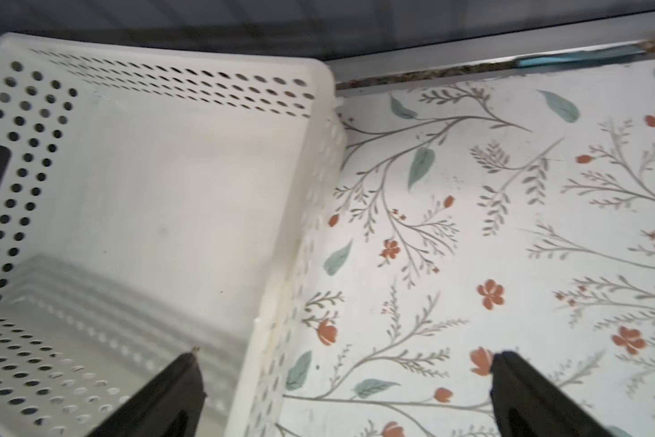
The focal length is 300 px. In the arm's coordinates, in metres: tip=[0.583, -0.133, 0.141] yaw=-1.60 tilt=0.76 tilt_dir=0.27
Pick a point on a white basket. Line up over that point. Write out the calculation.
White basket: at (319, 113)
Where the gripper would land: (391, 316)
Gap right in the picture ≈ -0.024 m
Gap up in the picture ≈ 0.107 m
Picture right, in the arm's axes = (cos(yaw), sin(yaw)) = (cos(-1.60), sin(-1.60)) = (-0.029, -1.000)
Picture up, in the arm's axes = (-sin(yaw), cos(yaw)) = (1.000, -0.029)
Move = gap right × picture right + gap up × picture up = -0.024 × (-0.029, -1.000) + 0.107 × (1.000, -0.029) = (0.108, 0.021) m
Goal = tip + move = (0.583, -0.133) + (0.108, 0.021) = (0.691, -0.112) m
Distance to move = √(0.108² + 0.021²) = 0.110 m
Lined up before moving (within 0.02 m)? 0.110 ≥ 0.02, so no
